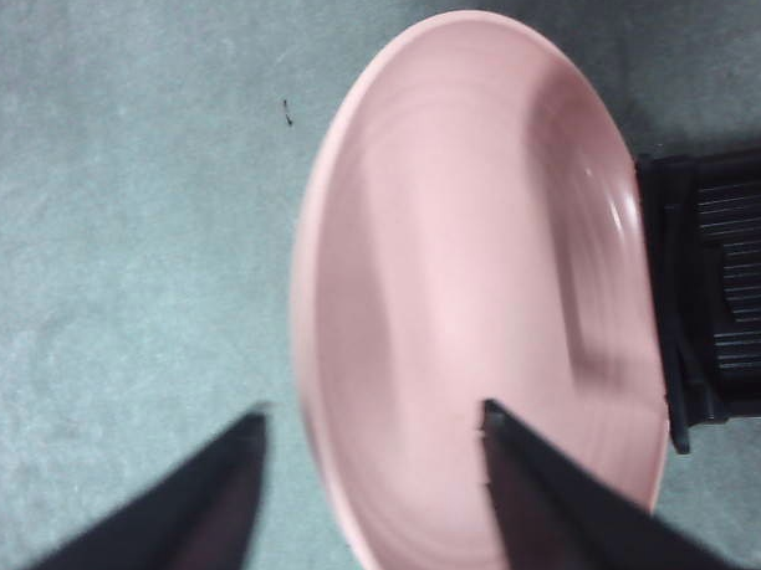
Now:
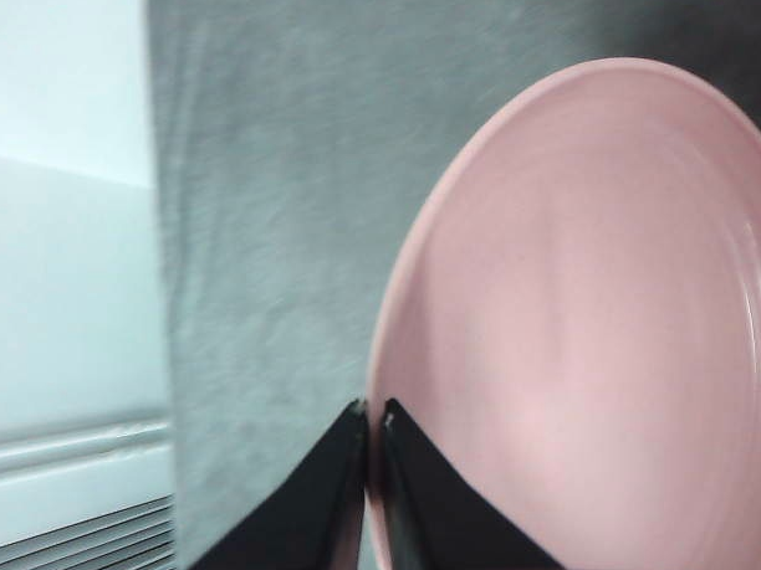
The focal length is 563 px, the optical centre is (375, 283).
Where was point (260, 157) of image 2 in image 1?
[21, 133]
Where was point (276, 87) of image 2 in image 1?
[35, 47]
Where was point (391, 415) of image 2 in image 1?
on the gripper
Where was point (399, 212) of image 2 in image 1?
[195, 197]
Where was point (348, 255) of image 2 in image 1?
[139, 249]
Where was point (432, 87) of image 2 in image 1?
[220, 49]
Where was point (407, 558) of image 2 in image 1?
on the gripper
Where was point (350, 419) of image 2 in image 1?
on the gripper
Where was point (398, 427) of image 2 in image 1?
on the gripper
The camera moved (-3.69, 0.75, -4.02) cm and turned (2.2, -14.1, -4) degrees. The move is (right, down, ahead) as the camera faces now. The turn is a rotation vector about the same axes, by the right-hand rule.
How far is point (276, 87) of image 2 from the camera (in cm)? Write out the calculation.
In image 1: (35, 47)
Lens distortion: small
With the camera's turn undone = (35, 47) rotated by (-2.2, 14.1, 4) degrees = (220, 78)
Shift in x = 220 − 276 = -56 px
Pixels from centre = 220 − 375 = -155 px
Depth = (focal length × move right − pixels from centre × move ahead) ÷ shift = (563 × (-3.69) − (-155) × (-4.02)) ÷ (-56) = (-2077.47 − 623.1) ÷ (-56) = -2700.57 ÷ (-56) = 48.2 cm
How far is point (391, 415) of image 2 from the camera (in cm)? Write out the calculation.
In image 1: it moves with the camera, so can't triangulate
Depth by eye ≈ 11.2 cm
